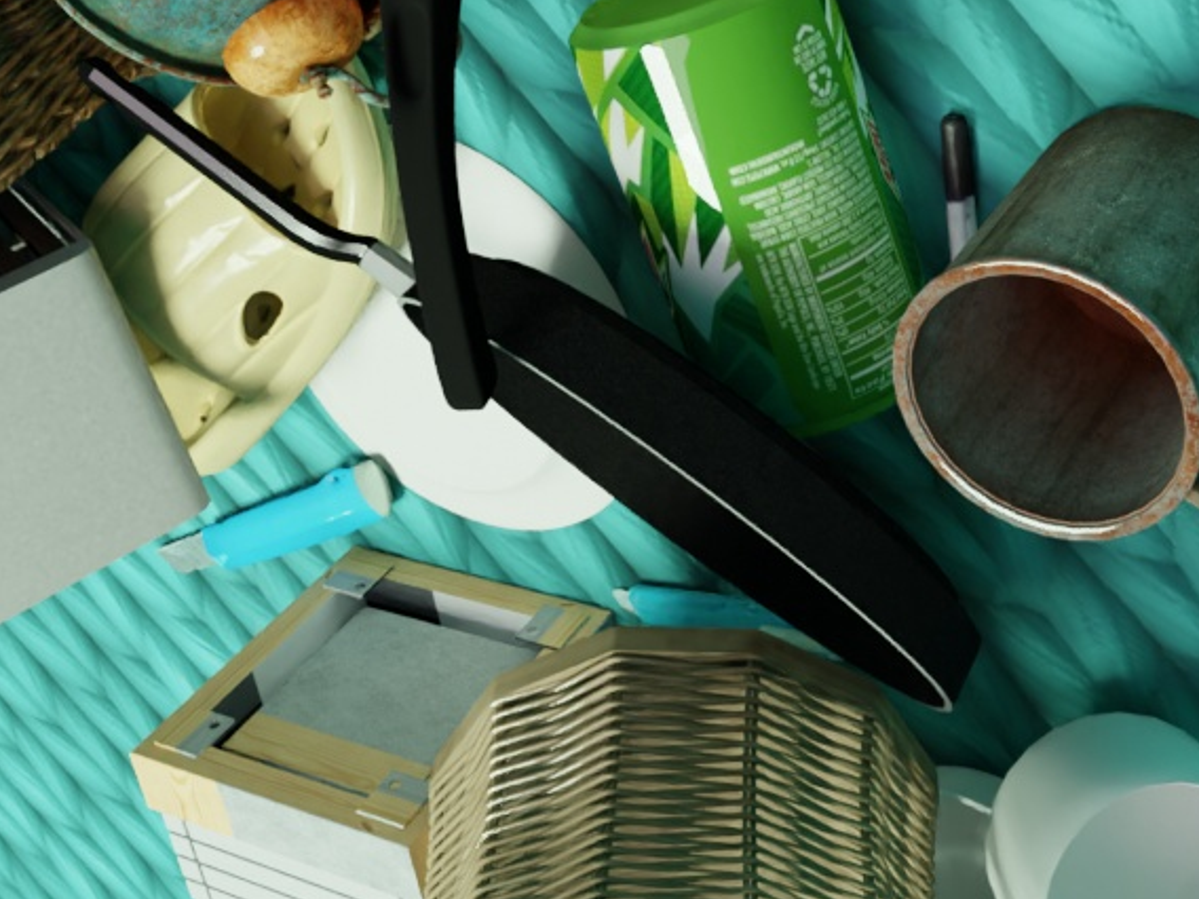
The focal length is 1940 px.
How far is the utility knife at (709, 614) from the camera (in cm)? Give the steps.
Opposite edges: (616, 607), (817, 642)
Actual span across the view ≈ 8.1 cm
Span in the image = √((817 − 616)² + (642 − 607)²) = 204 px
Distance = focal length × actual span ÷ span in the image = 1940 × 8.1 ÷ 204 = 77.0 cm
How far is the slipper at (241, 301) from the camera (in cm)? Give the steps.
Opposite edges: (142, 352), (379, 115)
Actual span across the view ≈ 13.3 cm
Span in the image = √((379 − 142)² + (352 − 115)²) = 335 px
Distance = focal length × actual span ÷ span in the image = 1940 × 13.3 ÷ 335 = 77.0 cm
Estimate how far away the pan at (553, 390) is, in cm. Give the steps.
Opposite edges: (97, 66), (962, 691)
Actual span across the view ≈ 35.6 cm
Span in the image = √((962 − 97)² + (691 − 66)²) = 1067 px
Distance = focal length × actual span ÷ span in the image = 1940 × 35.6 ÷ 1067 = 64.7 cm
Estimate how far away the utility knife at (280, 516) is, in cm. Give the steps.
Opposite edges: (179, 571), (393, 477)
Actual span across the view ≈ 10.8 cm
Span in the image = √((393 − 179)² + (571 − 477)²) = 234 px
Distance = focal length × actual span ÷ span in the image = 1940 × 10.8 ÷ 234 = 89.5 cm
